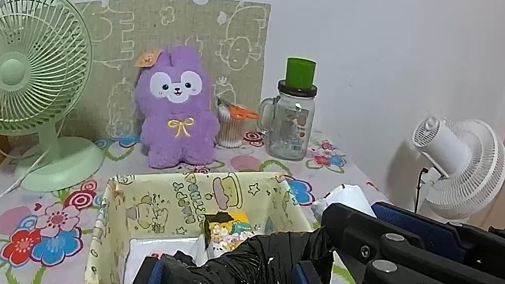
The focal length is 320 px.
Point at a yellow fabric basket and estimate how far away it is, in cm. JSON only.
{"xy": [114, 225], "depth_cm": 30.4}
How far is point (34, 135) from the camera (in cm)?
58.0
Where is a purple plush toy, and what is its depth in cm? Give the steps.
Pixel: (176, 112)
Opposite edges: (139, 112), (212, 102)
Size in pixels = sqrt((212 - 139)^2 + (112 - 102)^2) = 74 px
Real size: about 12.8 cm
Depth = focal length * real size / size in pixels = 320 * 12.8 / 74 = 55.4 cm
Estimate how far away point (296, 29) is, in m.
0.59
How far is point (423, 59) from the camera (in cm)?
68.5
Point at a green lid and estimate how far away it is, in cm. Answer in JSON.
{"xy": [301, 73], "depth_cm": 51.2}
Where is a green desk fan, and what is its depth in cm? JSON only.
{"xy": [22, 81], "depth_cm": 32.5}
